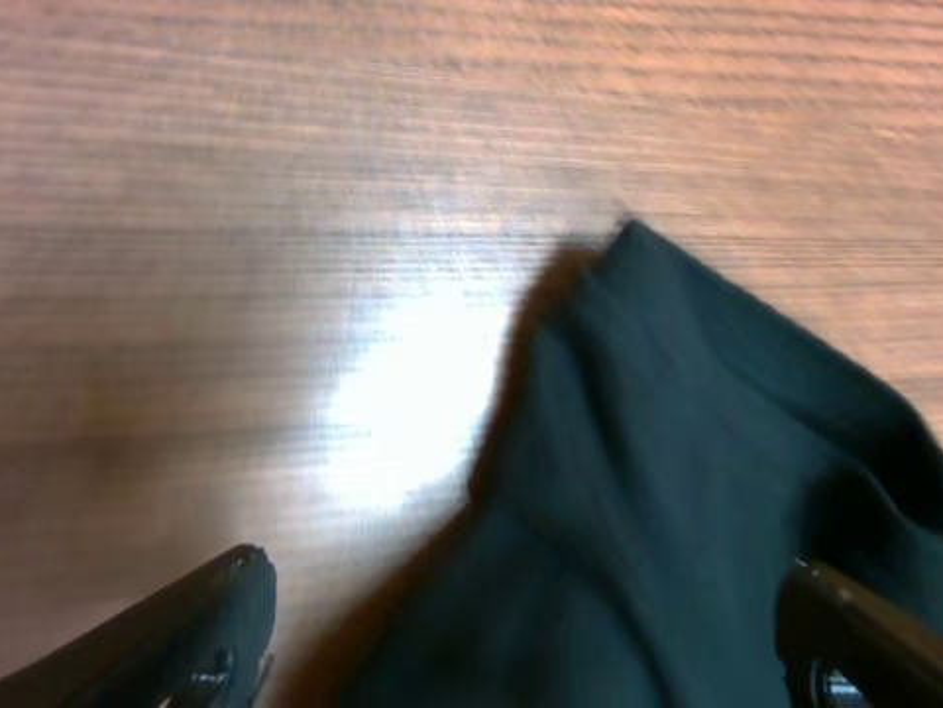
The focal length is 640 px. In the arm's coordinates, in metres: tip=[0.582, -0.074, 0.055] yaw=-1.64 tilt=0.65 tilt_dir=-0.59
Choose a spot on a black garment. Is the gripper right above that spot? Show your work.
Black garment: pixel (714, 455)
Spot straight below the gripper: (440, 523)
Offset right in the image ≈ 0.074 m
Offset up in the image ≈ 0.015 m
Image right, in the arm's axes = (cos(yaw), sin(yaw)) = (cos(-1.64), sin(-1.64)) = (-0.069, -0.998)
Image up, in the arm's axes = (-sin(yaw), cos(yaw)) = (0.998, -0.069)
Move = offset right × image right + offset up × image up = 0.074 × (-0.069, -0.998) + 0.015 × (0.998, -0.069) = (0.010, -0.075) m
Target = tip + move = (0.582, -0.074) + (0.010, -0.075) = (0.592, -0.149) m
Distance to move = √(0.010² + (-0.075)²) = 0.076 m
Lined up (within 0.02 m)? 0.076 ≥ 0.02, so no
